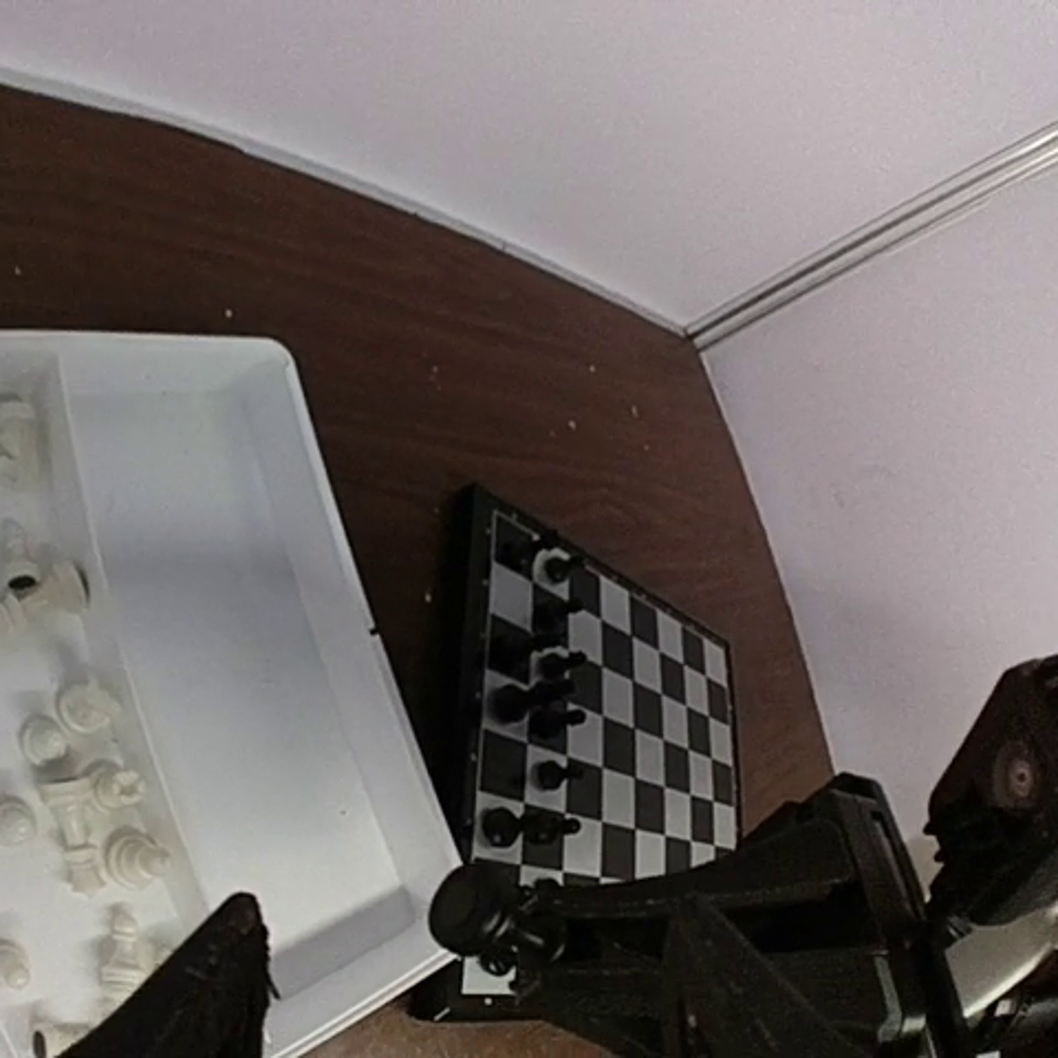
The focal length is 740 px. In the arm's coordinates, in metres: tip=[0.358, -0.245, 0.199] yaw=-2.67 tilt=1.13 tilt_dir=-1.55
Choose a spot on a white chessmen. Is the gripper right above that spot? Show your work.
White chessmen: pixel (135, 860)
Going straight down, the gripper lands at: (99, 905)
Error right in the image ≈ 0.005 m
Error up in the image ≈ 0.017 m
Image right, in the arm's axes = (cos(yaw), sin(yaw)) = (cos(-2.67), sin(-2.67)) = (-0.891, -0.454)
Image up, in the arm's axes = (-sin(yaw), cos(yaw)) = (0.454, -0.891)
Move = error right × image right + error up × image up = 0.005 × (-0.891, -0.454) + 0.017 × (0.454, -0.891) = (0.003, -0.017) m
Goal = tip + move = (0.358, -0.245) + (0.003, -0.017) = (0.361, -0.262) m
Length of the move = √(0.003² + (-0.017)²) = 0.017 m
Lined up (within 0.02 m)? 0.017 < 0.02, so yes
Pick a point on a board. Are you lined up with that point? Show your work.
Board: pixel (653, 748)
Going straight down, the gripper lands at: (99, 905)
Error right in the image ≈ 0.317 m
Error up in the image ≈ 0.115 m
Image right, in the arm's axes = (cos(yaw), sin(yaw)) = (cos(-2.67), sin(-2.67)) = (-0.891, -0.454)
Image up, in the arm's axes = (-sin(yaw), cos(yaw)) = (0.454, -0.891)
Move = error right × image right + error up × image up = 0.317 × (-0.891, -0.454) + 0.115 × (0.454, -0.891) = (-0.230, -0.246) m
Goal = tip + move = (0.358, -0.245) + (-0.230, -0.246) = (0.128, -0.491) m
Length of the move = √((-0.230)² + (-0.246)²) = 0.337 m
Lined up (within 0.02 m)? 0.337 ≥ 0.02, so no
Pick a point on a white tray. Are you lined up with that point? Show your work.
White tray: pixel (228, 622)
Going straight down, the gripper lands at: (99, 905)
Error right in the image ≈ 0.035 m
Error up in the image ≈ 0.119 m
Image right, in the arm's axes = (cos(yaw), sin(yaw)) = (cos(-2.67), sin(-2.67)) = (-0.891, -0.454)
Image up, in the arm's axes = (-sin(yaw), cos(yaw)) = (0.454, -0.891)
Move = error right × image right + error up × image up = 0.035 × (-0.891, -0.454) + 0.119 × (0.454, -0.891) = (0.023, -0.122) m
Goal = tip + move = (0.358, -0.245) + (0.023, -0.122) = (0.381, -0.367) m
Length of the move = √(0.023² + (-0.122)²) = 0.124 m
Lined up (within 0.02 m)? 0.124 ≥ 0.02, so no
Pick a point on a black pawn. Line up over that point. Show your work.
Black pawn: pixel (501, 827)
Going straight down, the gripper lands at: (99, 905)
Error right in the image ≈ 0.175 m
Error up in the image ≈ 0.052 m
Image right, in the arm's axes = (cos(yaw), sin(yaw)) = (cos(-2.67), sin(-2.67)) = (-0.891, -0.454)
Image up, in the arm's axes = (-sin(yaw), cos(yaw)) = (0.454, -0.891)
Move = error right × image right + error up × image up = 0.175 × (-0.891, -0.454) + 0.052 × (0.454, -0.891) = (-0.132, -0.126) m
Goal = tip + move = (0.358, -0.245) + (-0.132, -0.126) = (0.226, -0.371) m
Length of the move = √((-0.132)² + (-0.126)²) = 0.182 m
Lined up already (within 0.02 m)? 0.182 ≥ 0.02, so no
